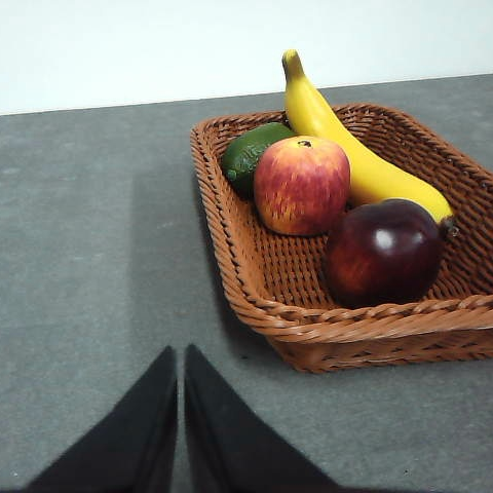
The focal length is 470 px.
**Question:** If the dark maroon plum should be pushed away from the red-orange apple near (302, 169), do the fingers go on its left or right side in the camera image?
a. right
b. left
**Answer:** b. left

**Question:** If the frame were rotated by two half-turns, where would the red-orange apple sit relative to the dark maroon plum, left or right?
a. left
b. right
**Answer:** a. left

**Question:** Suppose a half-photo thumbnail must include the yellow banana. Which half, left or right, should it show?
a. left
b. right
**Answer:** b. right

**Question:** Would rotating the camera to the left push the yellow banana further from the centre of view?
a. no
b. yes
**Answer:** b. yes

